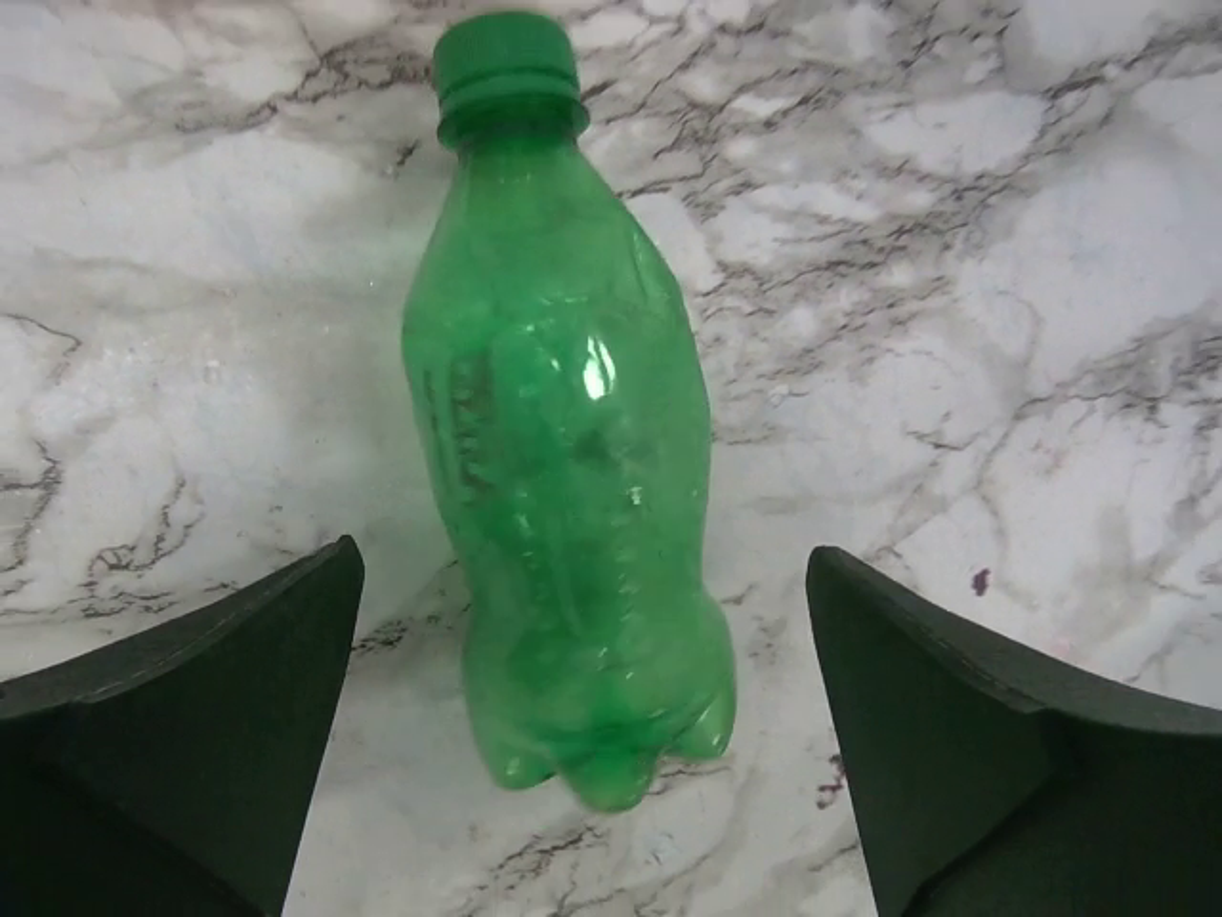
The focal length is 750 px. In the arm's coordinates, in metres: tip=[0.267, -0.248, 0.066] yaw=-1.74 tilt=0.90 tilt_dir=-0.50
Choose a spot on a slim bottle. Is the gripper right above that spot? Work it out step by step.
Slim bottle: pixel (564, 478)
Going straight down, the gripper lands at: (583, 562)
Gap right in the picture ≈ -0.005 m
Gap up in the picture ≈ 0.017 m
Picture right, in the arm's axes = (cos(yaw), sin(yaw)) = (cos(-1.74), sin(-1.74)) = (-0.168, -0.986)
Picture up, in the arm's axes = (-sin(yaw), cos(yaw)) = (0.986, -0.168)
Move = gap right * picture right + gap up * picture up = -0.005 * (-0.168, -0.986) + 0.017 * (0.986, -0.168) = (0.018, 0.002) m
Target = tip + move = (0.267, -0.248) + (0.018, 0.002) = (0.285, -0.246) m
Length of the move = sqrt(0.018^2 + 0.002^2) = 0.018 m
Lined up (within 0.02 m)? 0.018 < 0.02, so yes
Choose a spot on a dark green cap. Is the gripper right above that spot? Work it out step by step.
Dark green cap: pixel (506, 73)
Going straight down, the gripper lands at: (583, 562)
Gap right in the picture ≈ -0.013 m
Gap up in the picture ≈ 0.097 m
Picture right, in the arm's axes = (cos(yaw), sin(yaw)) = (cos(-1.74), sin(-1.74)) = (-0.168, -0.986)
Picture up, in the arm's axes = (-sin(yaw), cos(yaw)) = (0.986, -0.168)
Move = gap right * picture right + gap up * picture up = -0.013 * (-0.168, -0.986) + 0.097 * (0.986, -0.168) = (0.098, -0.003) m
Target = tip + move = (0.267, -0.248) + (0.098, -0.003) = (0.365, -0.251) m
Length of the move = sqrt(0.098^2 + (-0.003)^2) = 0.098 m
Lined up (within 0.02 m)? 0.098 >= 0.02, so no
